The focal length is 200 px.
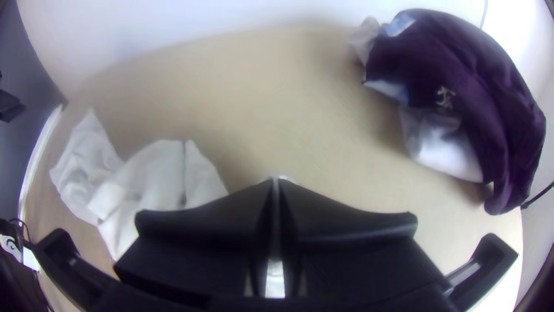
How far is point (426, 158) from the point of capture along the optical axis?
145 millimetres

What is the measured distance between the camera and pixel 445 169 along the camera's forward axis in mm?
143

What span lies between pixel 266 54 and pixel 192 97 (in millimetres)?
143

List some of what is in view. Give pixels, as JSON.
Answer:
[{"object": "t-shirt", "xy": [155, 178]}]

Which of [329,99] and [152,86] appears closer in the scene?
[329,99]

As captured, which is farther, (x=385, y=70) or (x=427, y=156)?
(x=385, y=70)

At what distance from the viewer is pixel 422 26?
15.9 cm

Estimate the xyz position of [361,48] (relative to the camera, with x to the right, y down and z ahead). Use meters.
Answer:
(0.119, -0.120, 0.245)

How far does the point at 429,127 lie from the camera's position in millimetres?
158

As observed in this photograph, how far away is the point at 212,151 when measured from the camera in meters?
0.216

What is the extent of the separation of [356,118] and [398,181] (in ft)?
0.286

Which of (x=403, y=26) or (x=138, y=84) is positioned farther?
(x=138, y=84)

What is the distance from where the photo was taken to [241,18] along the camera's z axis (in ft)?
1.597

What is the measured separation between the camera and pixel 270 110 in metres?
0.242

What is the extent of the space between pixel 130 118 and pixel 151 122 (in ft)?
0.220

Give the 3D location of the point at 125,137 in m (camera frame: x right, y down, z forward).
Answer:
(-0.249, 0.007, 0.255)

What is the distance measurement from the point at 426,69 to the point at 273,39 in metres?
0.290

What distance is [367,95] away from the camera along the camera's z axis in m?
0.237
